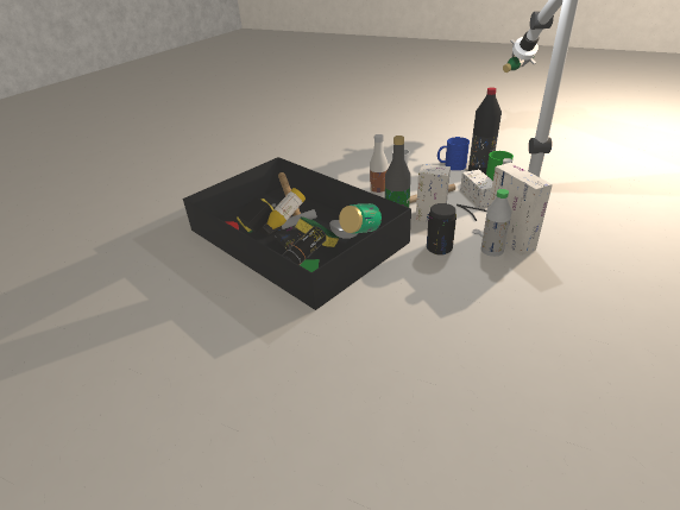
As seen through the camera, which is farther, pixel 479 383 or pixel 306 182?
pixel 306 182

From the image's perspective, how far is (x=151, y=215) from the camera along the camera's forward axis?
5.303ft

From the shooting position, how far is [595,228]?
1414mm

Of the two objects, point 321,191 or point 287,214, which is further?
point 321,191

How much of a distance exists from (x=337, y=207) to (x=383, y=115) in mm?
954

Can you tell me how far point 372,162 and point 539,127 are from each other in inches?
21.57

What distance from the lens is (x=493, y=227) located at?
1273mm

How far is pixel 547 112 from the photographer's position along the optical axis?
1.464 metres

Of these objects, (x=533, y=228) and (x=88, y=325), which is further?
(x=533, y=228)

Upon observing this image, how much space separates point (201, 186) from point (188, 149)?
0.411 metres

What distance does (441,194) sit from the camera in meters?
1.421

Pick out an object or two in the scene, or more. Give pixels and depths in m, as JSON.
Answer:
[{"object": "sponge", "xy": [309, 225], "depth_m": 1.332}, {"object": "bottle", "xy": [284, 209], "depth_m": 1.328}, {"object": "box", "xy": [522, 205], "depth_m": 1.259}]

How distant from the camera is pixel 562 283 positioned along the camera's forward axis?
121.5cm

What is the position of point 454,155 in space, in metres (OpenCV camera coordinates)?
(0.433, -0.378, 1.746)

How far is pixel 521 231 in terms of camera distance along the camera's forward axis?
1.292 m

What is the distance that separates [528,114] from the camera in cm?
222.6

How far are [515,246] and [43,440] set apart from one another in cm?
124.7

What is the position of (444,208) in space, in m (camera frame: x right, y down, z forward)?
(0.291, -0.130, 1.291)
